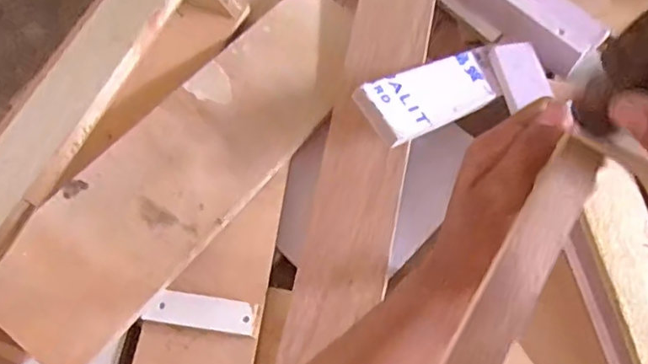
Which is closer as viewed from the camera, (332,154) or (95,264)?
(95,264)

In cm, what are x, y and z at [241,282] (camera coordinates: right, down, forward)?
(-8.9, 10.8, 60.5)

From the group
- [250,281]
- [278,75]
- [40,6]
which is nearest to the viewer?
[250,281]

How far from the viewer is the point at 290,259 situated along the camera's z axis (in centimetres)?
61.5

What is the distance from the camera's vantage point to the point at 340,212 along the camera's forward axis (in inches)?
24.23

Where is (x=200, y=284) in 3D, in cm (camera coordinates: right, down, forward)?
(-13.0, 10.7, 59.1)

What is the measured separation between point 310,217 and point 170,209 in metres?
0.150

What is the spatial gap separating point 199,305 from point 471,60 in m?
0.434

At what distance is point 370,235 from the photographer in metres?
0.605

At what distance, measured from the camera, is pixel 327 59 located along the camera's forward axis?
27.42 inches

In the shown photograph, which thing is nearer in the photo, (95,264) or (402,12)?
(95,264)

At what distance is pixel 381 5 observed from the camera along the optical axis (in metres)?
0.701

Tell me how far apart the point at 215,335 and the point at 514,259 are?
39.6 cm

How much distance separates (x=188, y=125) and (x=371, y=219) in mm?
223

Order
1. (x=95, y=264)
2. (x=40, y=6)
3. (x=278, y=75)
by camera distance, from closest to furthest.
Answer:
1. (x=95, y=264)
2. (x=278, y=75)
3. (x=40, y=6)

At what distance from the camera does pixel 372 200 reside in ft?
2.025

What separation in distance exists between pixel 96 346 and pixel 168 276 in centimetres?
9.3

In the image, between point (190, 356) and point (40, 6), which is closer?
point (190, 356)

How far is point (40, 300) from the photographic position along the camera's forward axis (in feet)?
1.706

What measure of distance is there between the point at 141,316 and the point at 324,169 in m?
0.247

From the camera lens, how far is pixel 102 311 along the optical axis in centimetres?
54.6

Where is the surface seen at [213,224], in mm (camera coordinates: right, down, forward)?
(-118, 46, 603)

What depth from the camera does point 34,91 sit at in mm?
657
